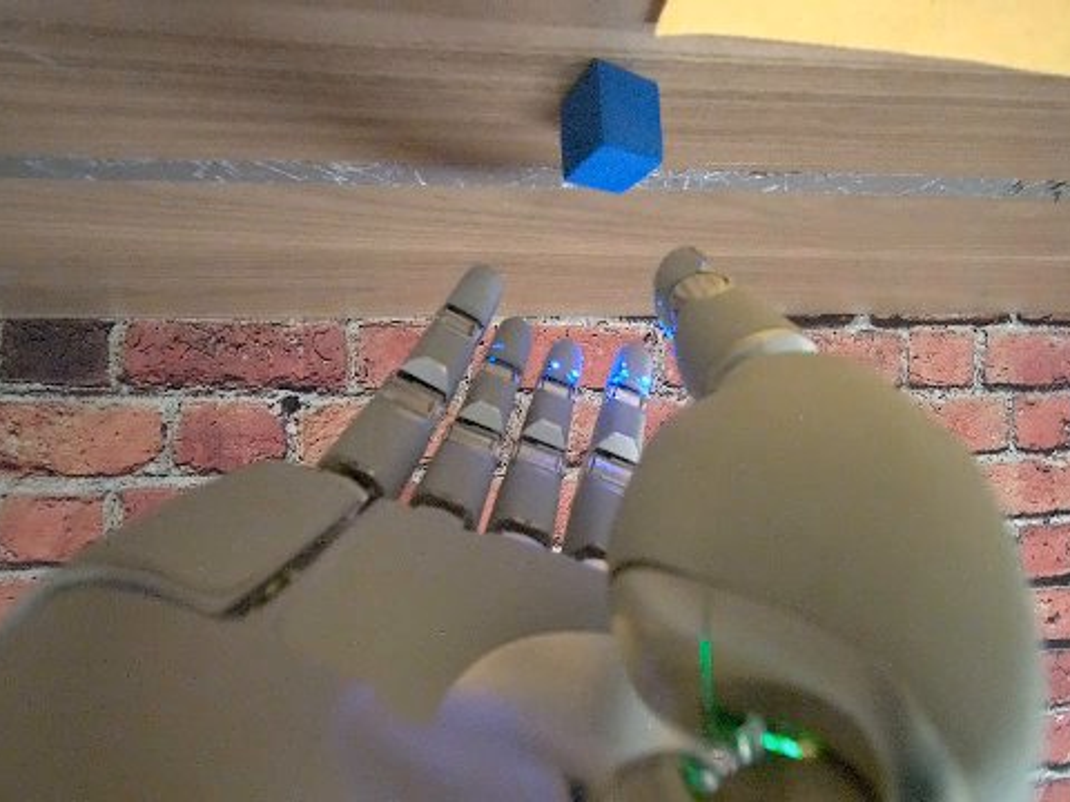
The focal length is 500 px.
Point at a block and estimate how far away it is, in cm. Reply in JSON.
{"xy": [611, 123], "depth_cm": 15.9}
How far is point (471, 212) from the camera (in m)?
0.260
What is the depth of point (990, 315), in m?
0.567
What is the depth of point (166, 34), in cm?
14.1
